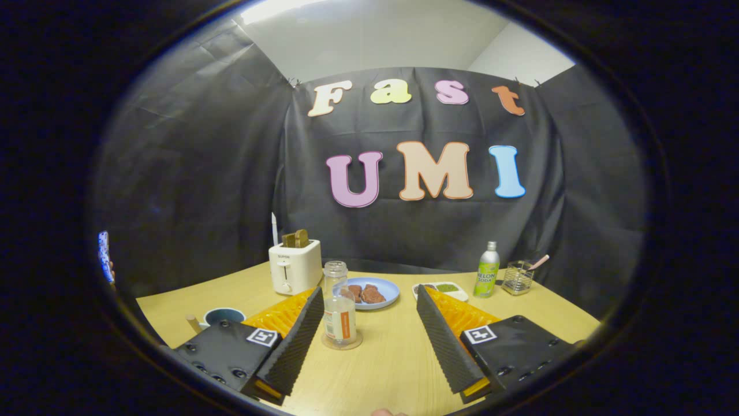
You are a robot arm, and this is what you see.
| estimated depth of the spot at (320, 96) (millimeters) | 1071 |
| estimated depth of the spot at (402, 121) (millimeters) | 893 |
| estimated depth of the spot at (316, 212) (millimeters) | 1022 |
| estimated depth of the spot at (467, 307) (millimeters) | 99 |
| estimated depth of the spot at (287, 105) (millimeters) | 1106 |
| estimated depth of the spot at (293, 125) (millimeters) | 1104 |
